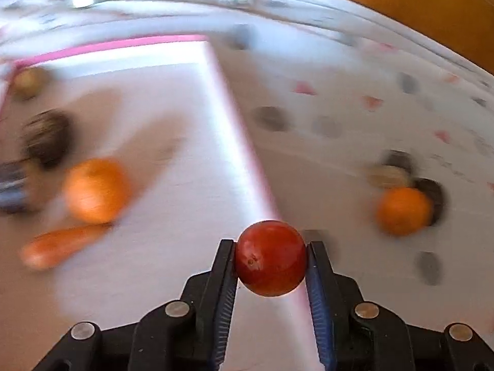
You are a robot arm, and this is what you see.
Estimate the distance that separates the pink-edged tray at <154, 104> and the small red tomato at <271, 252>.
19 cm
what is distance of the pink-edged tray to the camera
25 cm
